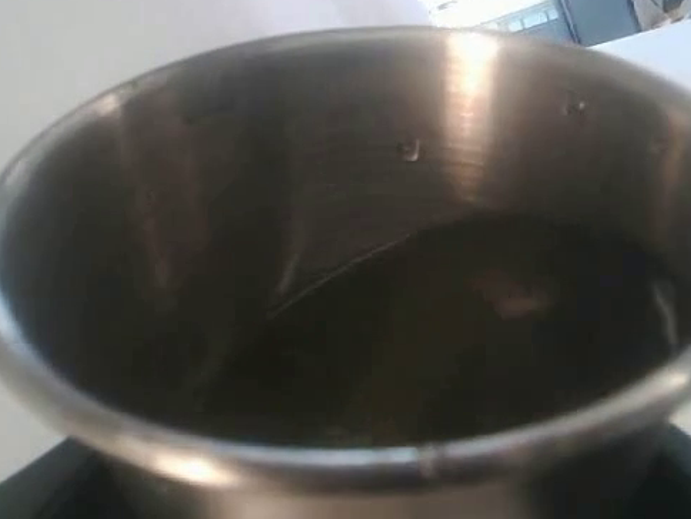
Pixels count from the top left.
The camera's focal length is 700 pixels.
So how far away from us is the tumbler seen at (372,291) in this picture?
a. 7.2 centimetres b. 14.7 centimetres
b.
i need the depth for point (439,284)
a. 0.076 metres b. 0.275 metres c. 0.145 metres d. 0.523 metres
c.
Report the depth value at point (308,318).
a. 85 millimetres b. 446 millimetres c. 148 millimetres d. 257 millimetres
c.
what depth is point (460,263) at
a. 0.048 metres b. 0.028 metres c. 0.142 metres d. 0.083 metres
c.
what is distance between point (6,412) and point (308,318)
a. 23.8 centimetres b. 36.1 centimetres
b.
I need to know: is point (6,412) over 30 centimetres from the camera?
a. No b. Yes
b.
